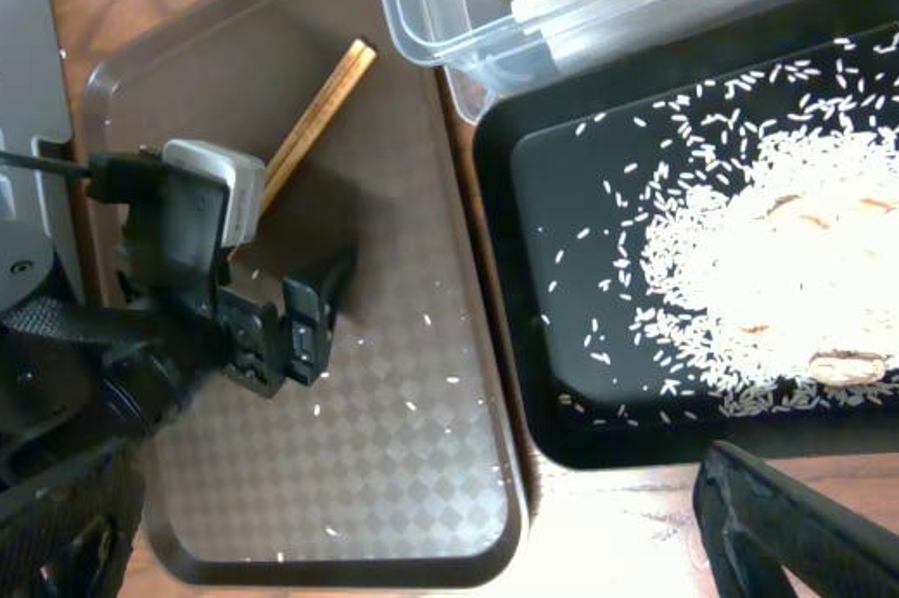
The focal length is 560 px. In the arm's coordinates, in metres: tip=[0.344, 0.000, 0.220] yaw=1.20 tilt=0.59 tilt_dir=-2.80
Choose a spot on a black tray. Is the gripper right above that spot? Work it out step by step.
Black tray: at (529, 159)
Going straight down, the gripper lands at: (584, 352)
Gap right in the picture ≈ -0.029 m
Gap up in the picture ≈ 0.107 m
Picture right, in the arm's axes = (cos(yaw), sin(yaw)) = (cos(1.20), sin(1.20)) = (0.362, 0.932)
Picture up, in the arm's axes = (-sin(yaw), cos(yaw)) = (-0.932, 0.362)
Move = gap right · picture right + gap up · picture up = -0.029 · (0.362, 0.932) + 0.107 · (-0.932, 0.362) = (-0.110, 0.012) m
Goal = tip + move = (0.344, 0.000) + (-0.110, 0.012) = (0.234, 0.012) m
Length of the move = √((-0.110)² + 0.012²) = 0.111 m
Lined up (within 0.02 m)? 0.111 ≥ 0.02, so no
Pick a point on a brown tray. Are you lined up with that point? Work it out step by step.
Brown tray: at (369, 488)
Going straight down, the gripper lands at: (584, 352)
Gap right in the picture ≈ -0.132 m
Gap up in the picture ≈ -0.094 m
Picture right, in the arm's axes = (cos(yaw), sin(yaw)) = (cos(1.20), sin(1.20)) = (0.362, 0.932)
Picture up, in the arm's axes = (-sin(yaw), cos(yaw)) = (-0.932, 0.362)
Move = gap right · picture right + gap up · picture up = -0.132 · (0.362, 0.932) + (-0.094) · (-0.932, 0.362) = (0.040, -0.157) m
Goal = tip + move = (0.344, 0.000) + (0.040, -0.157) = (0.384, -0.157) m
Length of the move = √(0.040² + (-0.157)²) = 0.162 m
Lined up (within 0.02 m)? 0.162 ≥ 0.02, so no
